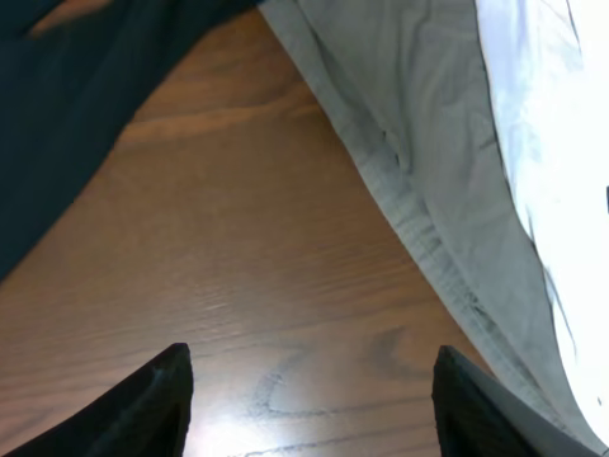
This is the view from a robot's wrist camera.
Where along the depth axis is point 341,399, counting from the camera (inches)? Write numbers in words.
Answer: Twelve inches.
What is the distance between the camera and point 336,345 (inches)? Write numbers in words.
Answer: Twelve inches.
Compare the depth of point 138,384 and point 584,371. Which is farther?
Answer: Point 584,371.
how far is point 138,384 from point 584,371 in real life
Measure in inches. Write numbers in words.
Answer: Thirteen inches.
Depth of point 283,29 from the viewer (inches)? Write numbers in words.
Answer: Thirteen inches.
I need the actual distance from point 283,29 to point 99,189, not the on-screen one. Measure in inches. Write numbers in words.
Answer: Seven inches.
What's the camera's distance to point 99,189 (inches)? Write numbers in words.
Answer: Thirteen inches.
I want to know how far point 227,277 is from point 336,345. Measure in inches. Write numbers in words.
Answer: Four inches.
